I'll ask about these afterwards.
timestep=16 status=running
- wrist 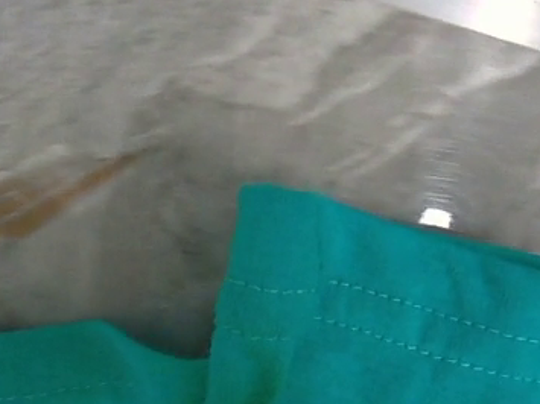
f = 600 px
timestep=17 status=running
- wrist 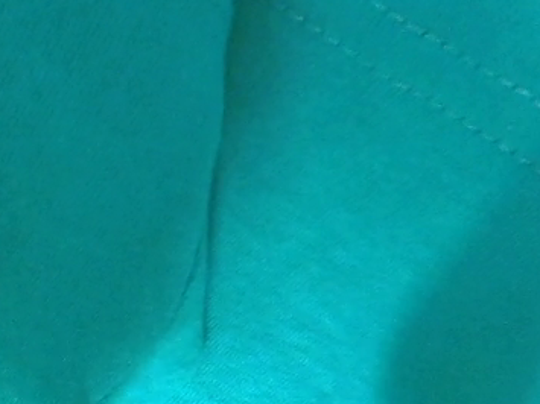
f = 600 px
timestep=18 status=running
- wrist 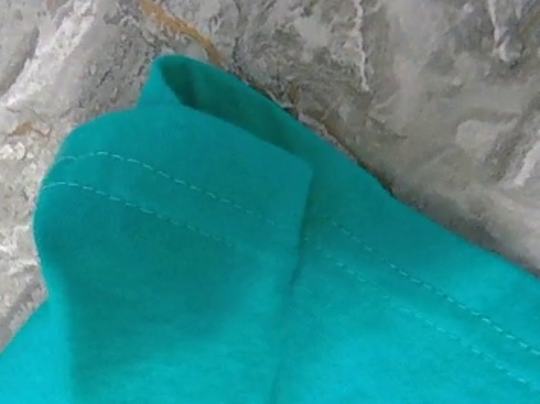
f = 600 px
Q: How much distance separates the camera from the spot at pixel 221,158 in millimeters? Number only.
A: 98
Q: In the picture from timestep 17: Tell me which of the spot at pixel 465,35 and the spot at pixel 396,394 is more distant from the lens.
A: spot at pixel 396,394
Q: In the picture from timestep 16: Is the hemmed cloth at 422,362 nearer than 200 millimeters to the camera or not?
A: yes
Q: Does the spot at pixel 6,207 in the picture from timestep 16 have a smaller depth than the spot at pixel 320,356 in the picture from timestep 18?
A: yes
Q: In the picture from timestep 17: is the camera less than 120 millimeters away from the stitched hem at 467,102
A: yes
